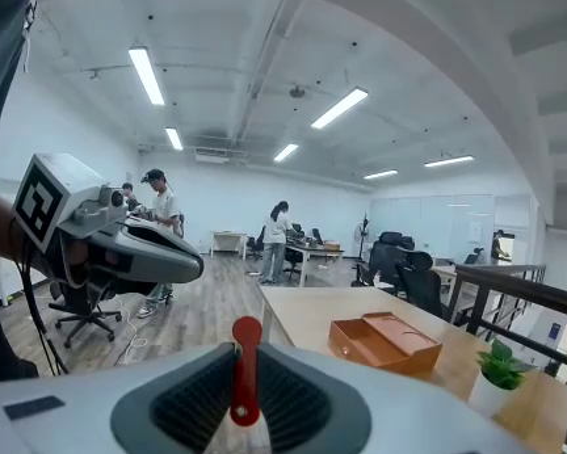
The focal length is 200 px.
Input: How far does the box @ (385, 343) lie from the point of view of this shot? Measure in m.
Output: approximately 0.55 meters
